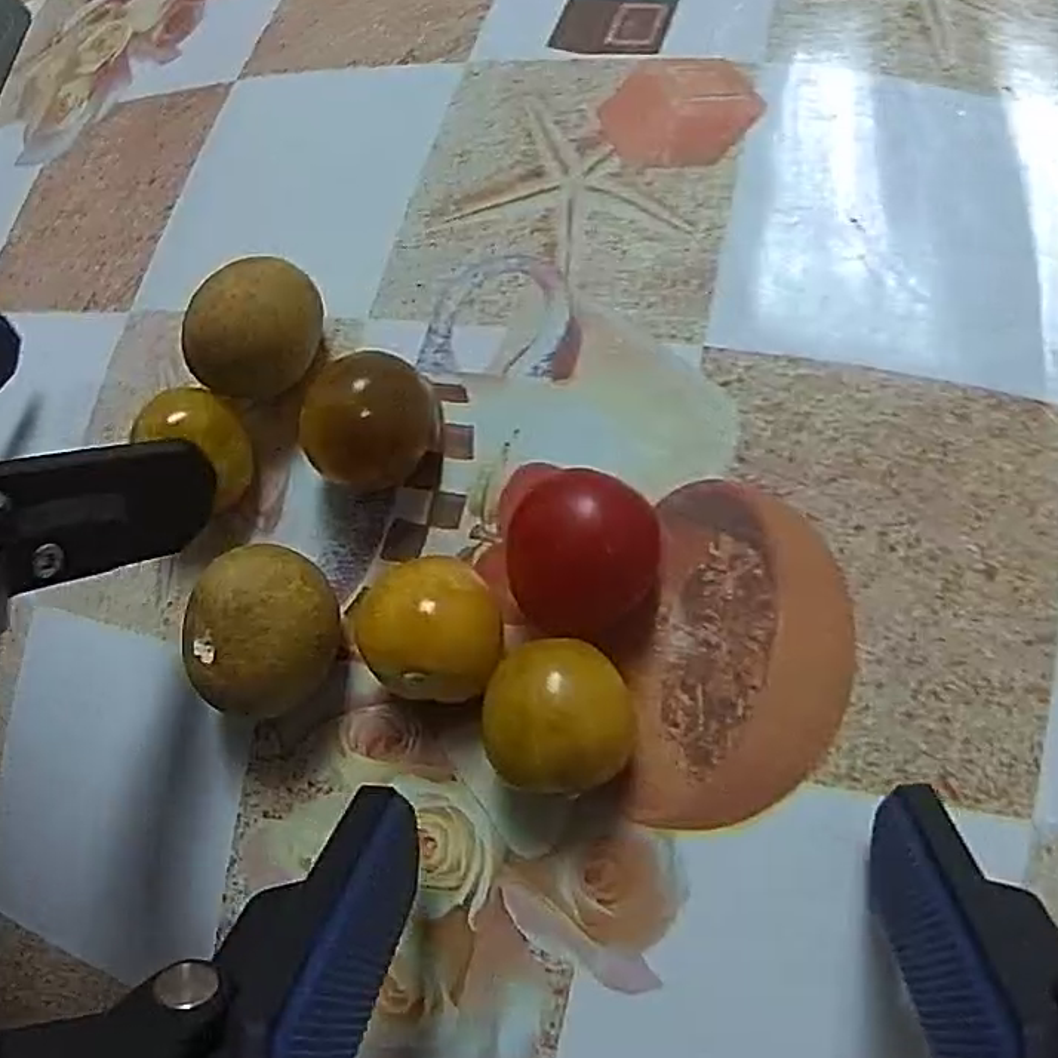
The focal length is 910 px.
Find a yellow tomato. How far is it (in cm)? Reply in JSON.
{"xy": [557, 716], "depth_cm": 12.0}
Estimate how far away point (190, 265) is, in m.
0.172
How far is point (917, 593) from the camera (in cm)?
13.3
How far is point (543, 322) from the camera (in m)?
0.154
